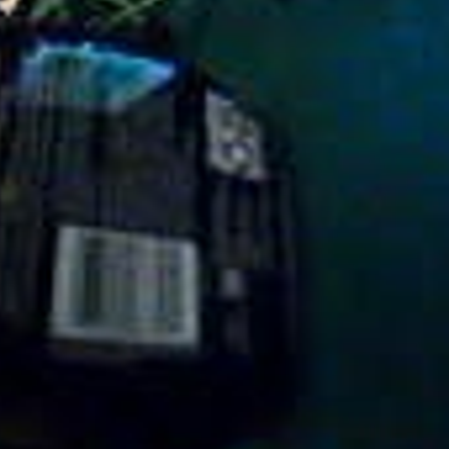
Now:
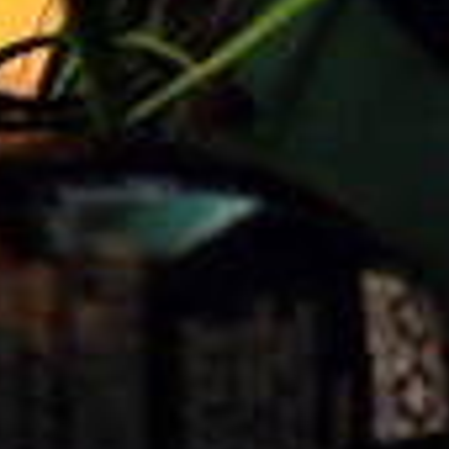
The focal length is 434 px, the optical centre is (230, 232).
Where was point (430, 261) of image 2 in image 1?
[271, 115]
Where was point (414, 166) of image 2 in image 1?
[264, 62]
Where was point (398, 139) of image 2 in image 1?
[257, 49]
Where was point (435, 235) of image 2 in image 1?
[274, 99]
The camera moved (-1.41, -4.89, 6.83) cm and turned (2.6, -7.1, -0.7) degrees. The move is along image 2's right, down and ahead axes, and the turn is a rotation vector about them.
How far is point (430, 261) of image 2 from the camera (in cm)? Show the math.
Match in image 1: (271, 115)
Lens distortion: too large to triangulate
Depth by eye: about 11.0 cm
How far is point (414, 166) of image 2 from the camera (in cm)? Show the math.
Match in image 1: (264, 62)
Lens distortion: too large to triangulate
Depth by eye: about 11.8 cm
